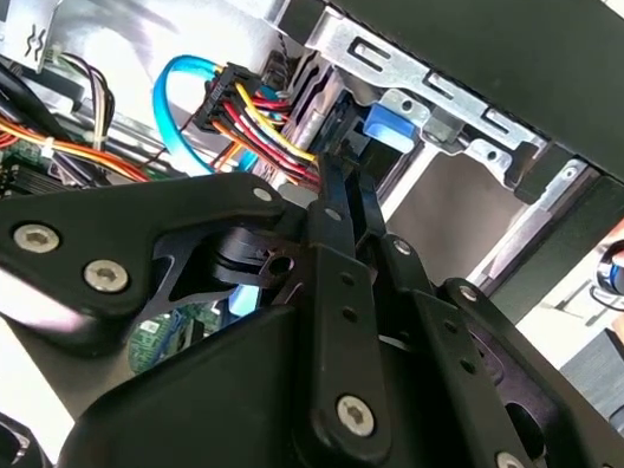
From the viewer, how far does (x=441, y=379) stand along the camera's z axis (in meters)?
0.082

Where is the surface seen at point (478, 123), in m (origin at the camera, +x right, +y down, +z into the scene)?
(0.051, -0.034, 0.142)

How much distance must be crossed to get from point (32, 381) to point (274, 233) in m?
0.058

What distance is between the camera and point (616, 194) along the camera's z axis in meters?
0.152

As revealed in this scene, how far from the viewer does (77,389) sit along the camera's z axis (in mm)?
66

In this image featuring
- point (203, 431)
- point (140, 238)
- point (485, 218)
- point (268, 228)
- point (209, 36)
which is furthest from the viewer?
point (209, 36)

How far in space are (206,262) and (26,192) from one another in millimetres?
260

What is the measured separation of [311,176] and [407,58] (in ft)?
0.170

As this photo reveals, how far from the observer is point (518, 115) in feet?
0.448

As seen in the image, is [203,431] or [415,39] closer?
[203,431]

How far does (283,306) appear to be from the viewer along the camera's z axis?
0.089 m

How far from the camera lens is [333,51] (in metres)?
0.128

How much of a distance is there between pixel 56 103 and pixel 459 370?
11.64 inches

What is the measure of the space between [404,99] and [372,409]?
4.13 inches

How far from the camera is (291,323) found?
0.086 m

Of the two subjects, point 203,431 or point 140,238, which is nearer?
point 203,431

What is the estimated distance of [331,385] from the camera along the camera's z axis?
6.9 centimetres

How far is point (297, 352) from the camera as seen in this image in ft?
0.259

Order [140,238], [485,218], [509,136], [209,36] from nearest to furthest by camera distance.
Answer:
1. [140,238]
2. [509,136]
3. [485,218]
4. [209,36]

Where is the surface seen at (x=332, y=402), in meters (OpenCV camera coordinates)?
(0.003, 0.024, 0.066)

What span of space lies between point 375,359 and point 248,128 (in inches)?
4.06

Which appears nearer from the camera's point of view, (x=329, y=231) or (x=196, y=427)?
(x=196, y=427)

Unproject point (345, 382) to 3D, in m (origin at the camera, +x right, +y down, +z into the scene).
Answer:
(0.005, 0.022, 0.071)
